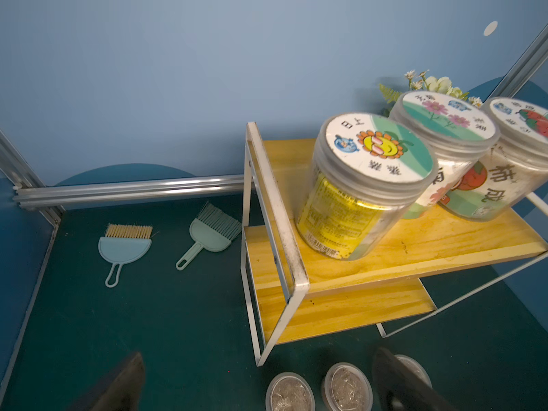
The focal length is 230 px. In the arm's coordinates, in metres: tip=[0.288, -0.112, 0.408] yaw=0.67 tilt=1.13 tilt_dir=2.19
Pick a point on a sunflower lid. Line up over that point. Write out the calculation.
Sunflower lid: at (369, 141)
Spot straight below the gripper: (234, 399)
Offset right in the image ≈ 0.077 m
Offset up in the image ≈ 0.120 m
Image right, in the arm's axes = (cos(yaw), sin(yaw)) = (cos(0.67), sin(0.67)) = (0.784, 0.621)
Image up, in the arm's axes = (-sin(yaw), cos(yaw)) = (-0.621, 0.784)
Move = offset right × image right + offset up × image up = 0.077 × (0.784, 0.621) + 0.120 × (-0.621, 0.784) = (-0.014, 0.142) m
Goal = tip + move = (0.288, -0.112) + (-0.014, 0.142) = (0.274, 0.030) m
Length of the move = √((-0.014)² + 0.142²) = 0.143 m
Lined up before the move (within 0.02 m)? 0.143 ≥ 0.02, so no
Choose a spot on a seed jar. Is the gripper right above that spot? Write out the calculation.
Seed jar: at (521, 151)
Spot straight below the gripper: (234, 399)
Offset right in the image ≈ 0.225 m
Offset up in the image ≈ 0.144 m
Image right, in the arm's axes = (cos(yaw), sin(yaw)) = (cos(0.67), sin(0.67)) = (0.784, 0.621)
Image up, in the arm's axes = (-sin(yaw), cos(yaw)) = (-0.621, 0.784)
Move = offset right × image right + offset up × image up = 0.225 × (0.784, 0.621) + 0.144 × (-0.621, 0.784) = (0.087, 0.253) m
Goal = tip + move = (0.288, -0.112) + (0.087, 0.253) = (0.375, 0.141) m
Length of the move = √(0.087² + 0.253²) = 0.268 m
Lined up (within 0.02 m)? 0.268 ≥ 0.02, so no
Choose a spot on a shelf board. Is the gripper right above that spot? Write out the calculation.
Shelf board: at (439, 243)
Spot straight below the gripper: (234, 399)
Offset right in the image ≈ 0.191 m
Offset up in the image ≈ 0.105 m
Image right, in the arm's axes = (cos(yaw), sin(yaw)) = (cos(0.67), sin(0.67)) = (0.784, 0.621)
Image up, in the arm's axes = (-sin(yaw), cos(yaw)) = (-0.621, 0.784)
Move = offset right × image right + offset up × image up = 0.191 × (0.784, 0.621) + 0.105 × (-0.621, 0.784) = (0.085, 0.201) m
Goal = tip + move = (0.288, -0.112) + (0.085, 0.201) = (0.373, 0.089) m
Length of the move = √(0.085² + 0.201²) = 0.218 m
Lined up (within 0.02 m)? 0.218 ≥ 0.02, so no
